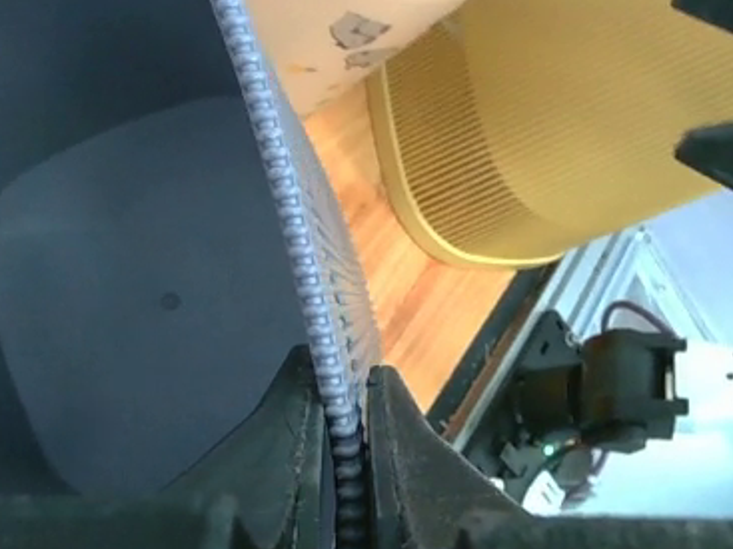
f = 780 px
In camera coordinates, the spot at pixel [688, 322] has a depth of 911 millimeters.
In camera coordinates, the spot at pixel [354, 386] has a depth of 115 millimeters.
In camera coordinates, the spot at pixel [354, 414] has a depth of 108 millimeters.
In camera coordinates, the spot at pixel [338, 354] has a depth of 111 millimeters.
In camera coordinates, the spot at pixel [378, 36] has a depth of 393 millimeters.
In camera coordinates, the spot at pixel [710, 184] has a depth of 546 millimeters.
